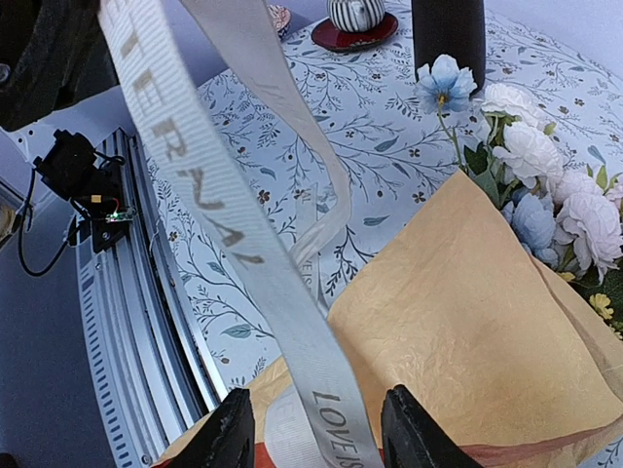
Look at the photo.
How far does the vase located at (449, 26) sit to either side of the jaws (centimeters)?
right 15.1 centimeters
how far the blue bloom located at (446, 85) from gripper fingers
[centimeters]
30.5 centimeters
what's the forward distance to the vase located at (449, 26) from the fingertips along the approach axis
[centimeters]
30.3 centimeters
